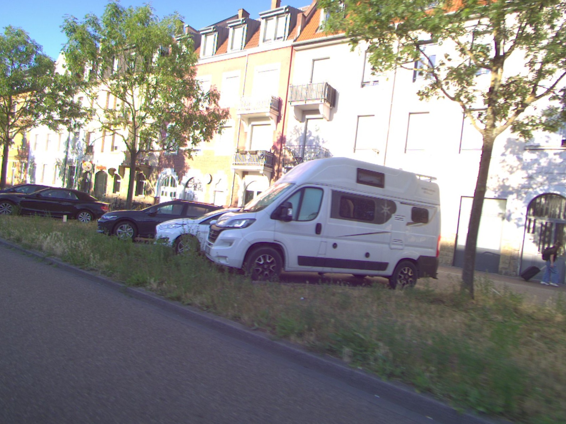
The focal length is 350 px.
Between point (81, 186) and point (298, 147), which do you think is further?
point (81, 186)

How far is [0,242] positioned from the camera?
8.96 metres

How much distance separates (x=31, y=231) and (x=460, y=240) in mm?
15272

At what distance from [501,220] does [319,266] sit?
1092 cm

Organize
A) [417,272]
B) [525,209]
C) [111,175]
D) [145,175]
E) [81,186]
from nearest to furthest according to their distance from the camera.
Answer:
1. [417,272]
2. [525,209]
3. [145,175]
4. [111,175]
5. [81,186]

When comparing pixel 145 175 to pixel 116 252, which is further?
pixel 145 175

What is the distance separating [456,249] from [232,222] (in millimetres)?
12071

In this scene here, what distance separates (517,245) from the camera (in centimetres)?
1335

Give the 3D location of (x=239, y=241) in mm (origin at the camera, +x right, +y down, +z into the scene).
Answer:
(-803, 534, 6561)

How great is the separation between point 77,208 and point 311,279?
38.6ft

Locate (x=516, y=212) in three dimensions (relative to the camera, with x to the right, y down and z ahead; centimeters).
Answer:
(947, 2, 1358)

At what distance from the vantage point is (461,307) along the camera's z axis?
6176 mm

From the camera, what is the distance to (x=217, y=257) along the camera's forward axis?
665 cm

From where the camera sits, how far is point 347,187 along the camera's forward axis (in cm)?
735

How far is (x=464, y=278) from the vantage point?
695 cm

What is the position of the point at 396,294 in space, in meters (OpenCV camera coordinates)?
(2.31, 1.62, 6.93)

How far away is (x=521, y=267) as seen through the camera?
1348cm

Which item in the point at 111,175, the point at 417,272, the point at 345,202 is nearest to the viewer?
the point at 345,202

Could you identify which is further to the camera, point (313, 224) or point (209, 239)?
point (209, 239)

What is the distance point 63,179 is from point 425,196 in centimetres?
3793

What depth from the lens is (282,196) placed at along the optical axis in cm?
689

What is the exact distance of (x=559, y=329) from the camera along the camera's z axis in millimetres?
5641

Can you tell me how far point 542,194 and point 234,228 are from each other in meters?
12.9
